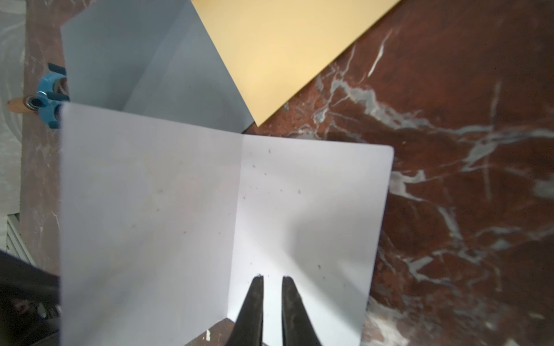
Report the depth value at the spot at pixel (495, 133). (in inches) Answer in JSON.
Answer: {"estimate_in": 3.0}
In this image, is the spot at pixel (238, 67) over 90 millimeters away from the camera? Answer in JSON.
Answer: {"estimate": true}
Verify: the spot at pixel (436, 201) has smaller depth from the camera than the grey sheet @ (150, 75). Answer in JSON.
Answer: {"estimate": true}
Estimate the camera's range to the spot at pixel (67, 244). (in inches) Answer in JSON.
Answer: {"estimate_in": 2.6}
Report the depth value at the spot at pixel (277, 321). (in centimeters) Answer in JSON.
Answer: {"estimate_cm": 12.2}
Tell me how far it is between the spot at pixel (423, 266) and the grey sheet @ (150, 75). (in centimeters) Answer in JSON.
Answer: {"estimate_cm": 23.2}
